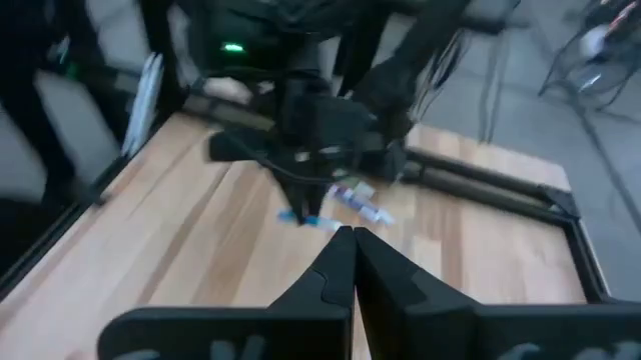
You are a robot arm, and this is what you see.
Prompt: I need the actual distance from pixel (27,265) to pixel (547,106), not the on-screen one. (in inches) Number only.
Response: 121.7

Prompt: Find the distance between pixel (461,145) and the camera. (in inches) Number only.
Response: 26.0

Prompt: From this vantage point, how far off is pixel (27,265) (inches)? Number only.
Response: 14.7

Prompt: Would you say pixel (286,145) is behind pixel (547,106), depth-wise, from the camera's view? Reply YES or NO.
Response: NO.

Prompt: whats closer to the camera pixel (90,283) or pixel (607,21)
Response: pixel (90,283)

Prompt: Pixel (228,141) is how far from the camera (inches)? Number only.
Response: 10.8

